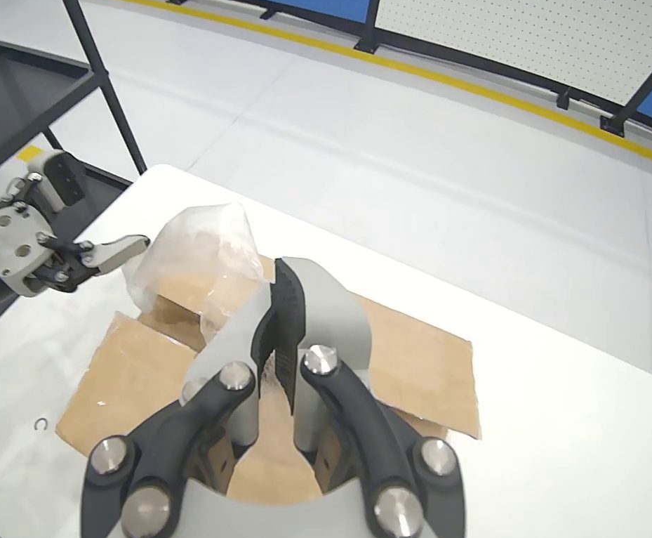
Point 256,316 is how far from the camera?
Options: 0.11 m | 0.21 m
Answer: 0.11 m
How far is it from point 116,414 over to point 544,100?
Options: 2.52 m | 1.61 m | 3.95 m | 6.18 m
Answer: 2.52 m
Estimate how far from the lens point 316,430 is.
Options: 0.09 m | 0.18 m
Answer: 0.09 m
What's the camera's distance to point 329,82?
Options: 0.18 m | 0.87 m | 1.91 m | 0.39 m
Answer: 1.91 m
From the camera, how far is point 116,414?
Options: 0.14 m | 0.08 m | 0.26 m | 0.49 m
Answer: 0.26 m
